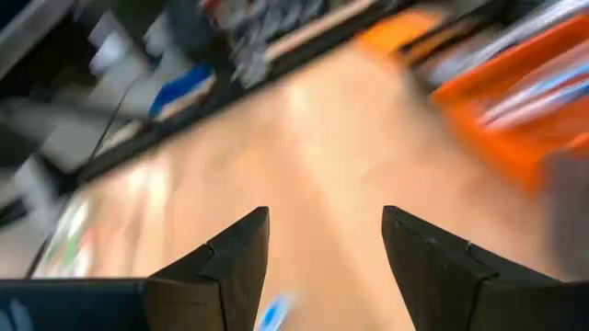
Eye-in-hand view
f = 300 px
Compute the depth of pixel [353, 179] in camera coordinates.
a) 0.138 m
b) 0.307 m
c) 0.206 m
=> b) 0.307 m
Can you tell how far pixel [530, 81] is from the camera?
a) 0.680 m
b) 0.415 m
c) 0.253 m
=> c) 0.253 m
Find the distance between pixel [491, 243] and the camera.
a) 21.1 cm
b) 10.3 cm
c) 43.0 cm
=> a) 21.1 cm
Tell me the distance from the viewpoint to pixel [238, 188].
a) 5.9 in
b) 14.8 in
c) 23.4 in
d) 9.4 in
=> b) 14.8 in
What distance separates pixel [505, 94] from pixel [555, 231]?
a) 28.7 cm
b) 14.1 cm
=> b) 14.1 cm
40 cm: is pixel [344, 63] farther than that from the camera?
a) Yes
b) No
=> a) Yes
